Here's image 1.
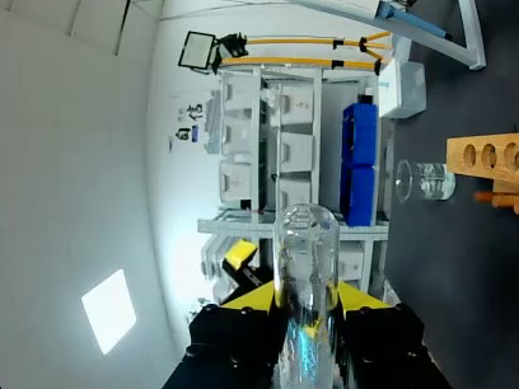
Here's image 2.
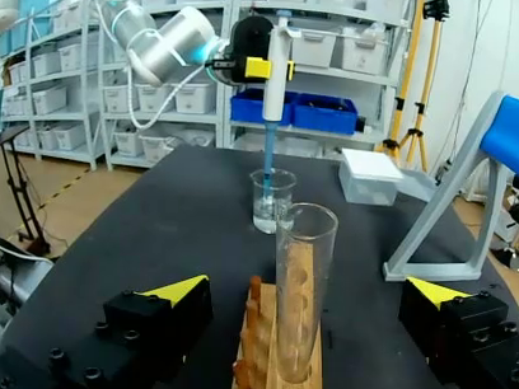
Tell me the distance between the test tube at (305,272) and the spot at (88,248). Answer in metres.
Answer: approximately 0.39 m
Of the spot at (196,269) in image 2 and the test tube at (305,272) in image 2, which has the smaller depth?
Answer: the test tube at (305,272) in image 2
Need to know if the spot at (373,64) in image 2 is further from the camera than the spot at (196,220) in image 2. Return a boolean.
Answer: true
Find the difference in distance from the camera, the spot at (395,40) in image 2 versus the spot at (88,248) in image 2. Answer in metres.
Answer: approximately 1.23 m
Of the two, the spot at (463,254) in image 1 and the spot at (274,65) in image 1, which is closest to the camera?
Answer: the spot at (463,254) in image 1
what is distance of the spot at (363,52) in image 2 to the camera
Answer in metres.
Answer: approximately 1.39 m
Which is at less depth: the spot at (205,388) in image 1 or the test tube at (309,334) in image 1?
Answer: the spot at (205,388) in image 1
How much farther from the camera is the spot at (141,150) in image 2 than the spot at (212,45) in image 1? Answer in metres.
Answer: 0.64 m
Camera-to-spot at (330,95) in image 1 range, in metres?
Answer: approximately 2.17 m
